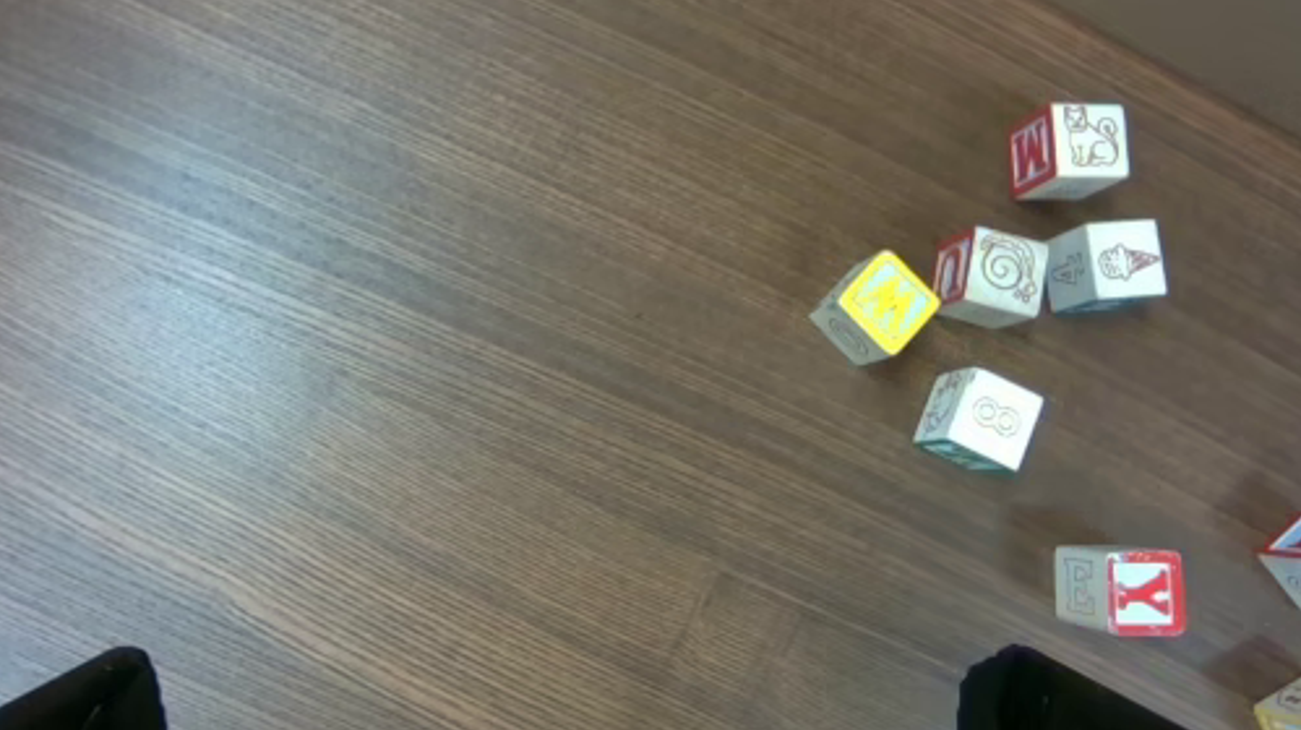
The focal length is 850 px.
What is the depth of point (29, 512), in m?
0.310
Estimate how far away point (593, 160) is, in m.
0.343
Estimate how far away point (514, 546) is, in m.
0.324
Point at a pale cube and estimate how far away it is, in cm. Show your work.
Location: (979, 421)
Opposite edges: (960, 462), (999, 377)
Apparent size = √((999 - 960)² + (462 - 377)²) = 94 px
Actual size ≈ 3.5 cm
Depth = focal length × actual size / apparent size = 850 × 3.5 / 94 = 31.6 cm
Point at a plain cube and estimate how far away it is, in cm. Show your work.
Location: (989, 262)
Opposite edges: (982, 323), (997, 233)
Apparent size = √((997 - 982)² + (323 - 233)²) = 91 px
Actual size ≈ 3.5 cm
Depth = focal length × actual size / apparent size = 850 × 3.5 / 91 = 32.7 cm
